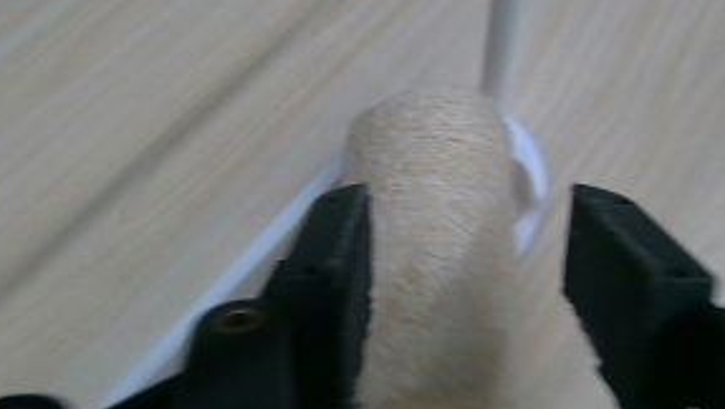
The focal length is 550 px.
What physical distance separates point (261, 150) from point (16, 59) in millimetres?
112

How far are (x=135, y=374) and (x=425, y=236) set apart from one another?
105 millimetres

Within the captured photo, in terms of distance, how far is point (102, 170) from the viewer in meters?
0.206

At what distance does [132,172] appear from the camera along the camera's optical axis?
204 millimetres

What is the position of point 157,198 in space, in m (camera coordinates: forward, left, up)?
(0.199, 0.070, 0.002)

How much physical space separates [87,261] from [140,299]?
0.95 inches

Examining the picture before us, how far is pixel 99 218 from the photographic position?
0.197 metres

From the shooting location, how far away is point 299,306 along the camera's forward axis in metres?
0.073

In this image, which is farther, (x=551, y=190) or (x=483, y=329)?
(x=551, y=190)

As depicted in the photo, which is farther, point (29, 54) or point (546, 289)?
point (29, 54)

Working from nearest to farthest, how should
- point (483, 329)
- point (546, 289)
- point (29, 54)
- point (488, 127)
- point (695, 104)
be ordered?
point (483, 329) < point (488, 127) < point (546, 289) < point (695, 104) < point (29, 54)

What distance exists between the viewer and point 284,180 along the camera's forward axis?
7.75 inches

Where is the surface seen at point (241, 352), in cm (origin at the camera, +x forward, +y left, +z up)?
(6.4, 1.3, -1.7)

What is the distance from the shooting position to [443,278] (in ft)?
0.385

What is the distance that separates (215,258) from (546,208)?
112 mm

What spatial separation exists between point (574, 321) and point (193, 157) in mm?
143

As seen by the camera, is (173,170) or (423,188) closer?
(423,188)

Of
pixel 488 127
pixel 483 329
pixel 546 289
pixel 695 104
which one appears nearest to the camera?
pixel 483 329

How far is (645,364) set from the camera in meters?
0.072

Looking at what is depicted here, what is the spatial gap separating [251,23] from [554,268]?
15.5 cm

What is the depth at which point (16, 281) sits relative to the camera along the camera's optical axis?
0.190 metres

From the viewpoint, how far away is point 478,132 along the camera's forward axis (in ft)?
0.478

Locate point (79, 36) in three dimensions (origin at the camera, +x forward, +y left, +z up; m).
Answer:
(0.235, 0.115, 0.069)
